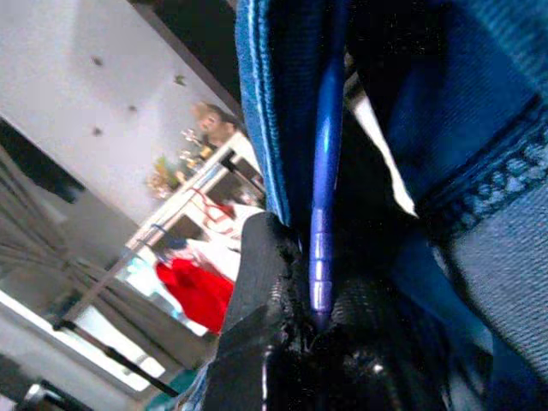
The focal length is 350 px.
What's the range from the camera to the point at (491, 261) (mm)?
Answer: 90 mm
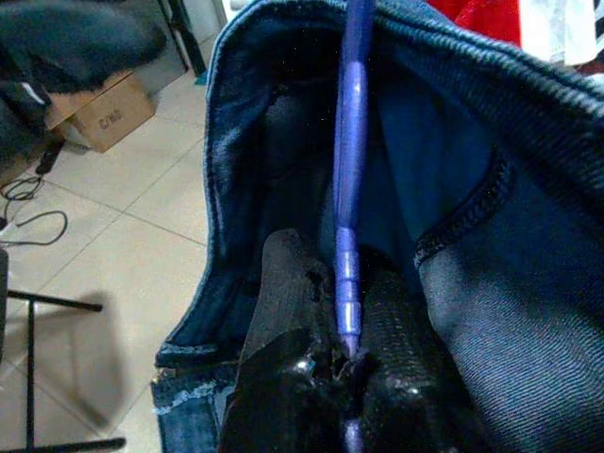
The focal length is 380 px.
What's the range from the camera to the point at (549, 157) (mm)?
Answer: 60 mm
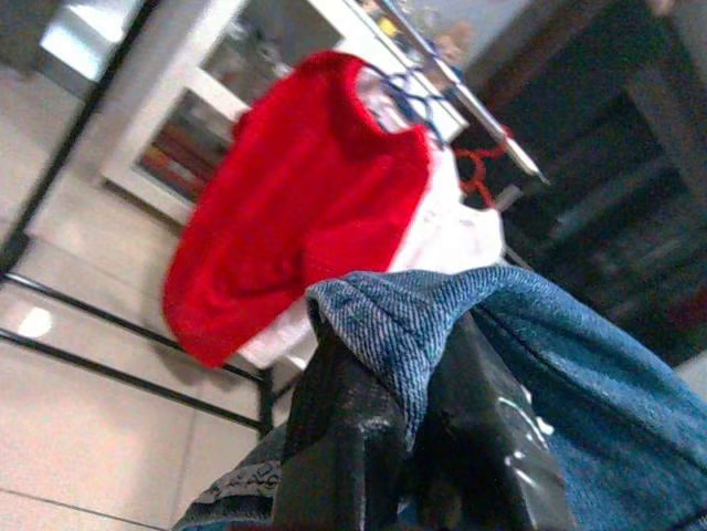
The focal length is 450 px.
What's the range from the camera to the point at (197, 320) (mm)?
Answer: 873 mm
